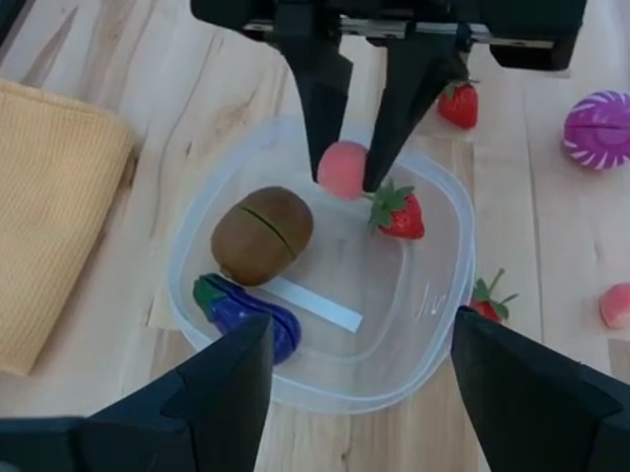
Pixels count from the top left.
Suppose a hand passes sideways just in front of the lens, blocking the red strawberry located at column 399, row 215 earlier than the brown kiwi located at column 262, row 236. From which side, left or right, did it enter?
a) left
b) right
b
Shifting my gaze from the red strawberry located at column 399, row 215 to the brown kiwi located at column 262, row 236 in this shot, do my eyes move left or right?
a) right
b) left
b
